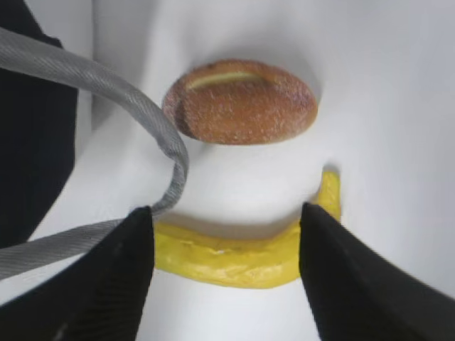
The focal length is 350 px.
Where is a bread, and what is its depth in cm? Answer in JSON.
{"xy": [231, 101], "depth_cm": 23.7}
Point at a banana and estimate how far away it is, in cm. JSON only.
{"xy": [254, 263], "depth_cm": 27.2}
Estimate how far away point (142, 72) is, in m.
0.313
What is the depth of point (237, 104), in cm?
23.7
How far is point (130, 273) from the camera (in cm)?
9.5
